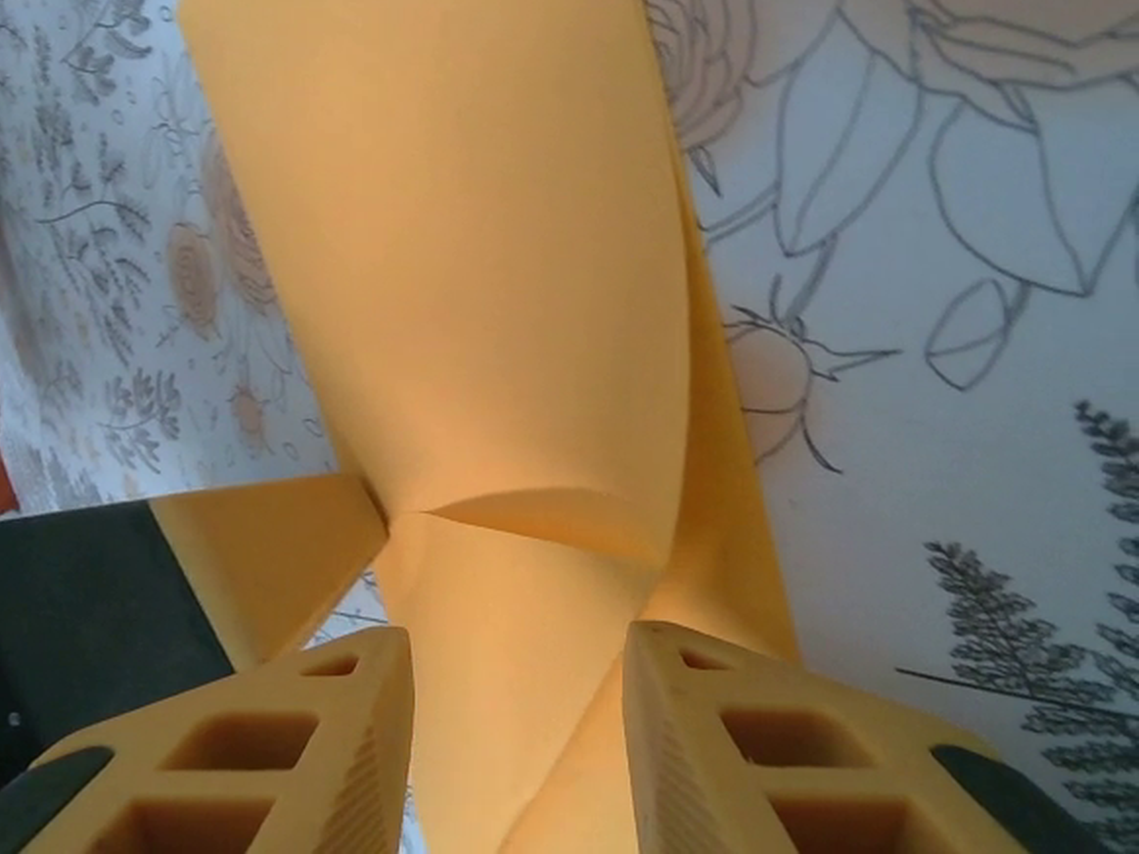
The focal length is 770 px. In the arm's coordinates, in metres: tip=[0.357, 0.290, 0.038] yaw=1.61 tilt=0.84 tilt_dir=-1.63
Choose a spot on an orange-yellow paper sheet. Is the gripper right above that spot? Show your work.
Orange-yellow paper sheet: pixel (431, 85)
Where the gripper would land: (635, 588)
Offset right in the picture ≈ -0.040 m
Offset up in the picture ≈ 0.065 m
Picture right, in the arm's axes = (cos(yaw), sin(yaw)) = (cos(1.61), sin(1.61)) = (-0.039, 0.999)
Picture up, in the arm's axes = (-sin(yaw), cos(yaw)) = (-0.999, -0.039)
Move = offset right × picture right + offset up × picture up = -0.040 × (-0.039, 0.999) + 0.065 × (-0.999, -0.039) = (-0.063, -0.042) m
Target = tip + move = (0.357, 0.290) + (-0.063, -0.042) = (0.294, 0.248) m
Distance to move = √((-0.063)² + (-0.042)²) = 0.076 m
Lined up (within 0.02 m)? 0.076 ≥ 0.02, so no
